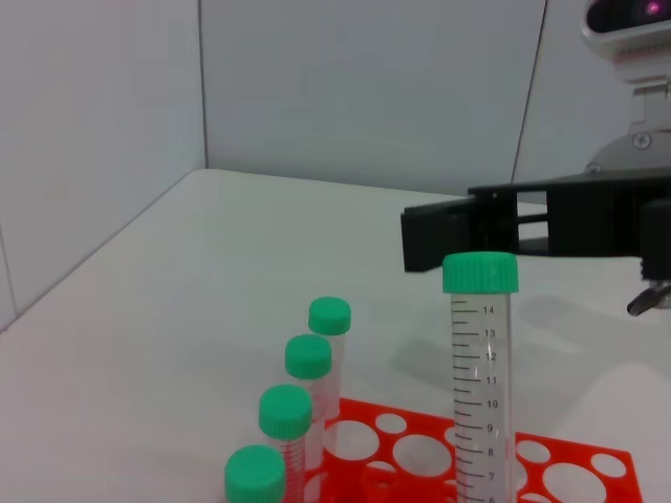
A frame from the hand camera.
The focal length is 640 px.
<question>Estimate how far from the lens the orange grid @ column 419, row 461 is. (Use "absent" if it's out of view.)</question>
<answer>Roughly 31.7 cm from the viewpoint.</answer>
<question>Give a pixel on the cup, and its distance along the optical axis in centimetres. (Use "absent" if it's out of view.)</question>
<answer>absent</answer>
